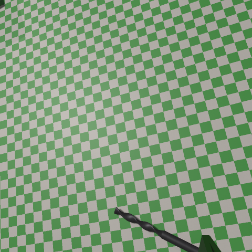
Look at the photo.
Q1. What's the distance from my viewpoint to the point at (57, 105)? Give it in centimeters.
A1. 25.9 cm.

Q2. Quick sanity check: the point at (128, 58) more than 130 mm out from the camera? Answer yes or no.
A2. Yes.

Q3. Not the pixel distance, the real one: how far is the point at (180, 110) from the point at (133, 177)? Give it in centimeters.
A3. 6.2 cm.

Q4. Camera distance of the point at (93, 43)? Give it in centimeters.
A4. 26.6 cm.

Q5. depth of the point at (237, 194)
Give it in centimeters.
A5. 19.5 cm.

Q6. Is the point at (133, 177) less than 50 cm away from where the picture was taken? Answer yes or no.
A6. Yes.

